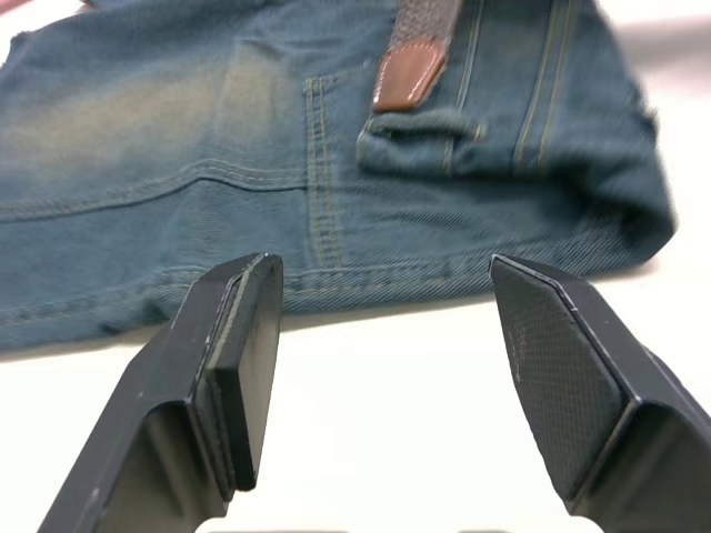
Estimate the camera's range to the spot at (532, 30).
Looks like 22.8 cm.
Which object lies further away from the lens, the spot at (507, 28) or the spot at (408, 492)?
The spot at (507, 28) is farther.
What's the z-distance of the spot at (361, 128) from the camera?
Looks like 21.2 cm.
